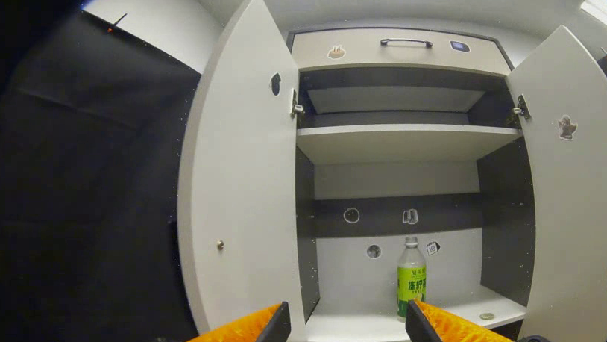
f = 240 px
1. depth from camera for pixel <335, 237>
60.5 centimeters
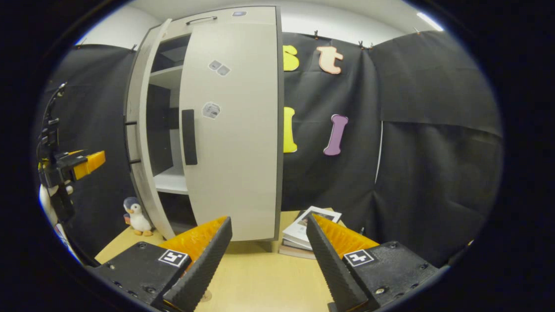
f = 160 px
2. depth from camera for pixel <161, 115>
57.7 centimeters
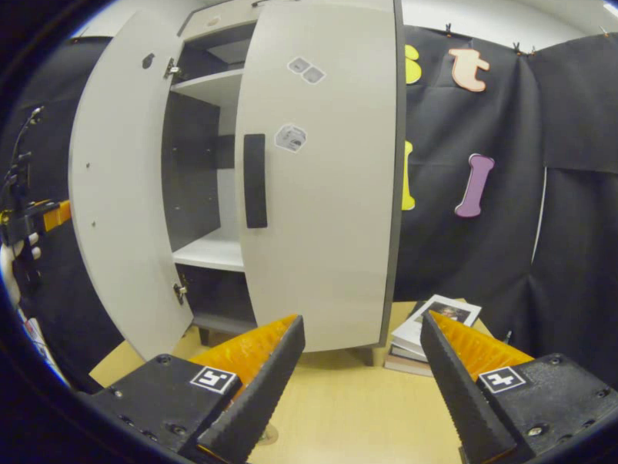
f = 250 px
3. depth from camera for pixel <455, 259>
92.1 centimeters
